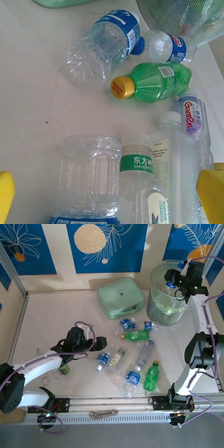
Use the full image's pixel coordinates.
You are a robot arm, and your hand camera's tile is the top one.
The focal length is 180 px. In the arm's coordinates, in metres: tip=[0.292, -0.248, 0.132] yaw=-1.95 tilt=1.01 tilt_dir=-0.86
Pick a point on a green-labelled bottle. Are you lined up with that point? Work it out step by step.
Green-labelled bottle: pixel (136, 172)
Going straight down, the gripper lands at: (37, 185)
Gap right in the image ≈ 0.095 m
Gap up in the image ≈ 0.012 m
Image right, in the arm's axes = (cos(yaw), sin(yaw)) = (cos(-1.95), sin(-1.95)) = (-0.370, -0.929)
Image up, in the arm's axes = (-sin(yaw), cos(yaw)) = (0.929, -0.370)
Move = gap right × image right + gap up × image up = 0.095 × (-0.370, -0.929) + 0.012 × (0.929, -0.370) = (-0.024, -0.093) m
Target = tip + move = (0.292, -0.248) + (-0.024, -0.093) = (0.268, -0.341) m
Length of the move = √((-0.024)² + (-0.093)²) = 0.096 m
Lined up (within 0.02 m)? 0.096 ≥ 0.02, so no
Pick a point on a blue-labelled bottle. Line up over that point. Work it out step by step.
Blue-labelled bottle: pixel (102, 44)
Going straight down, the gripper lands at: (37, 185)
Gap right in the image ≈ 0.034 m
Gap up in the image ≈ 0.146 m
Image right, in the arm's axes = (cos(yaw), sin(yaw)) = (cos(-1.95), sin(-1.95)) = (-0.370, -0.929)
Image up, in the arm's axes = (-sin(yaw), cos(yaw)) = (0.929, -0.370)
Move = gap right × image right + gap up × image up = 0.034 × (-0.370, -0.929) + 0.146 × (0.929, -0.370) = (0.123, -0.086) m
Target = tip + move = (0.292, -0.248) + (0.123, -0.086) = (0.415, -0.334) m
Length of the move = √(0.123² + (-0.086)²) = 0.150 m
Lined up to begin with (within 0.02 m)? 0.150 ≥ 0.02, so no
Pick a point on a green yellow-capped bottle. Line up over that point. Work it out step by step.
Green yellow-capped bottle: pixel (153, 83)
Going straight down, the gripper lands at: (37, 185)
Gap right in the image ≈ 0.123 m
Gap up in the image ≈ 0.129 m
Image right, in the arm's axes = (cos(yaw), sin(yaw)) = (cos(-1.95), sin(-1.95)) = (-0.370, -0.929)
Image up, in the arm's axes = (-sin(yaw), cos(yaw)) = (0.929, -0.370)
Move = gap right × image right + gap up × image up = 0.123 × (-0.370, -0.929) + 0.129 × (0.929, -0.370) = (0.074, -0.162) m
Target = tip + move = (0.292, -0.248) + (0.074, -0.162) = (0.366, -0.410) m
Length of the move = √(0.074² + (-0.162)²) = 0.178 m
Lined up to begin with (within 0.02 m)? 0.178 ≥ 0.02, so no
